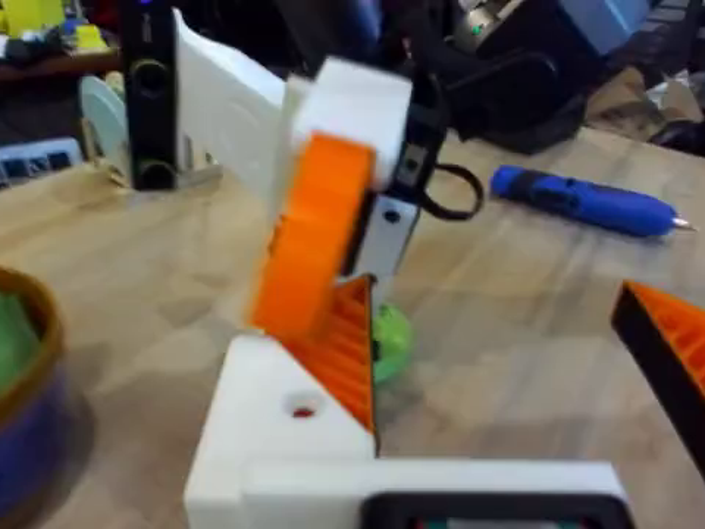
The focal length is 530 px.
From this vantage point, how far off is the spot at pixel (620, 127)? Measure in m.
1.447 m
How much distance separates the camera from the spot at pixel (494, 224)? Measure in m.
0.599 m
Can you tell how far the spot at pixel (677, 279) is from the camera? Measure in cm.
52.8 cm
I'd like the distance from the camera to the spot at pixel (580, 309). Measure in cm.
47.5 cm
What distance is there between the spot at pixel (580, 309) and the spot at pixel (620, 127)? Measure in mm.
1184 mm
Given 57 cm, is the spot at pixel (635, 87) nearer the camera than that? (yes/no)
no
